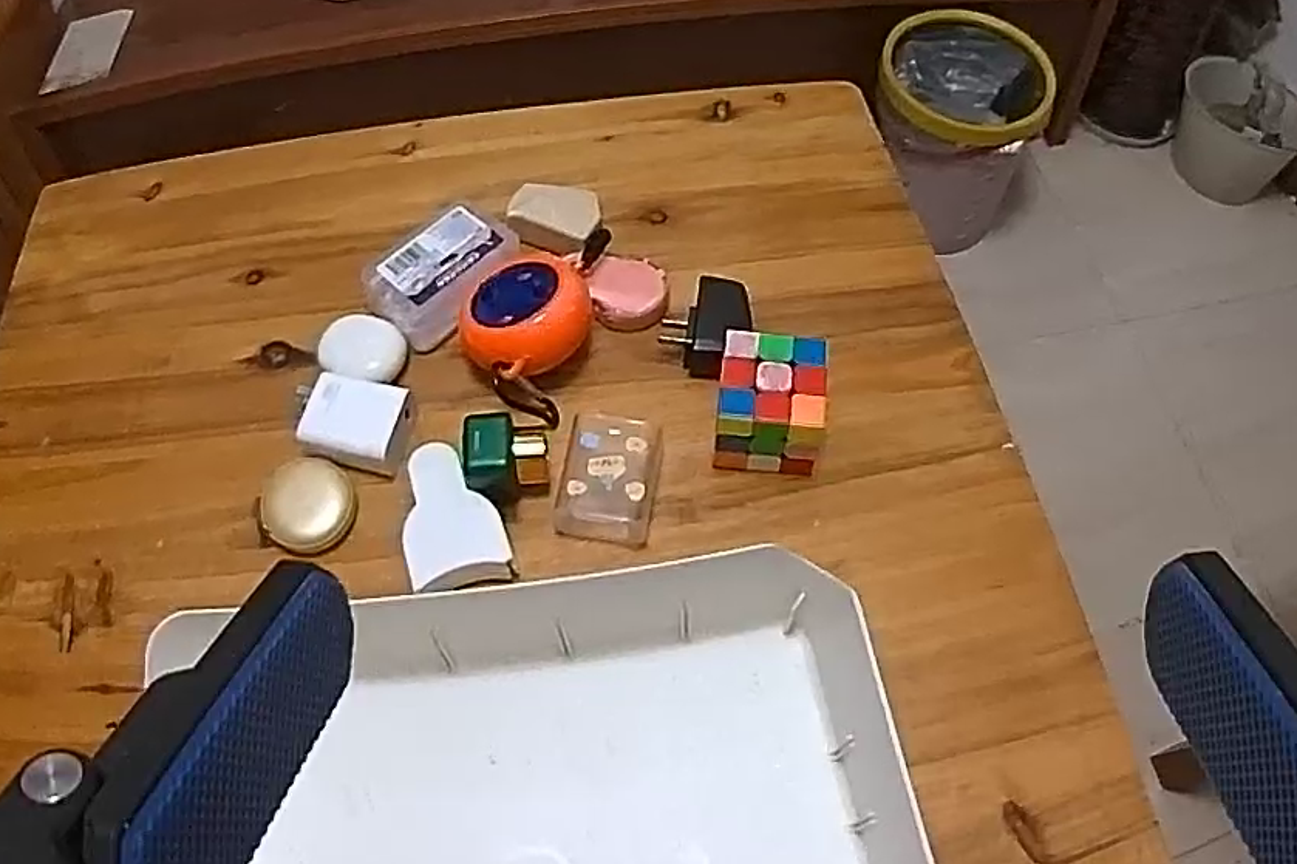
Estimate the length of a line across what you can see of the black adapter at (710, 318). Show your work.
Real span ≈ 5.7 cm
Edge pixels: (682, 361), (735, 282)
Span in the image = √((735 - 682)² + (361 - 282)²) = 95 px
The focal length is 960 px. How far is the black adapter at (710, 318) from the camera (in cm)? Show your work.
Distance = focal length · real span / span in the image = 960 · 5.7 / 95 = 57.6 cm
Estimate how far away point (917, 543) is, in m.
0.493
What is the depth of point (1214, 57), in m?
1.609
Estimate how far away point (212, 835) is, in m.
0.073
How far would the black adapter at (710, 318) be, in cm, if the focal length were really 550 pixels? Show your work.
Distance = focal length · real span / span in the image = 550 · 5.7 / 95 = 33.0 cm
